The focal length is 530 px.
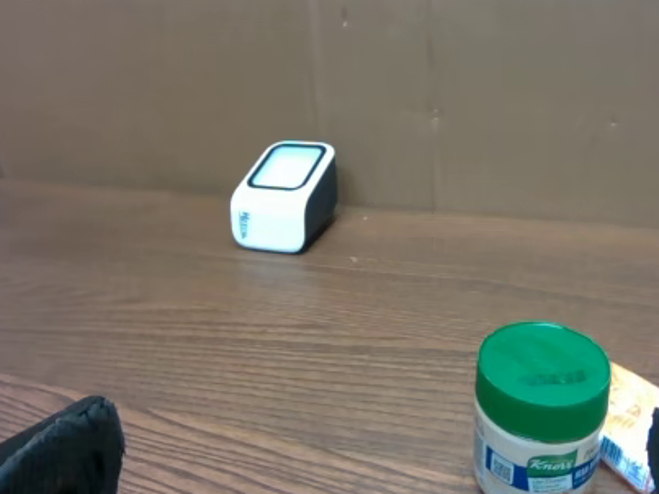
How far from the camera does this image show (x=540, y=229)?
1.868 feet

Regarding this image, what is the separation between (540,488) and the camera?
0.832 feet

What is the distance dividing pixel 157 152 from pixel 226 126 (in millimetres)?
139

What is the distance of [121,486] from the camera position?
331 mm

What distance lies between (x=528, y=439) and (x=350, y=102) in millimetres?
478

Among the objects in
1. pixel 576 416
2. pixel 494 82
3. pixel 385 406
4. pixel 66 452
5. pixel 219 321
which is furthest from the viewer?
pixel 494 82

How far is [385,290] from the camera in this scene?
0.494 meters

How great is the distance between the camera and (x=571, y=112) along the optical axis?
533 mm

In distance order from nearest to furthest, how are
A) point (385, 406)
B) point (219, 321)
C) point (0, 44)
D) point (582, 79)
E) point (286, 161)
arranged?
1. point (385, 406)
2. point (219, 321)
3. point (582, 79)
4. point (286, 161)
5. point (0, 44)

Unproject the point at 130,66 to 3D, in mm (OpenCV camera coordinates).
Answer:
(-271, -249, 761)

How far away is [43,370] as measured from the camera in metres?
0.444

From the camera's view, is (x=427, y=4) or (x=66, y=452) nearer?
(x=66, y=452)

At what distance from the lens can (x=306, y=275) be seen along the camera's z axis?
0.533m

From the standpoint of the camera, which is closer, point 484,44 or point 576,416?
point 576,416

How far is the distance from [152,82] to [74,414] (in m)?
0.744

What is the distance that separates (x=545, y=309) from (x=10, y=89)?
2.868 feet

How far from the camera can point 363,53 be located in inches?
23.68

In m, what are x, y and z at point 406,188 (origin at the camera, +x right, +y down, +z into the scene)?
(0.097, -0.073, 0.655)

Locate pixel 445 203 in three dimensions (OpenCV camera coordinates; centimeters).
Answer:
(14.4, -5.3, 64.1)

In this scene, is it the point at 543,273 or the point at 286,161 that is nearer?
the point at 543,273

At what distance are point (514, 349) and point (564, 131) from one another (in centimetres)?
36.6

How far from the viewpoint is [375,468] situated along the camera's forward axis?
315 millimetres

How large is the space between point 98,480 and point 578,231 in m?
0.566
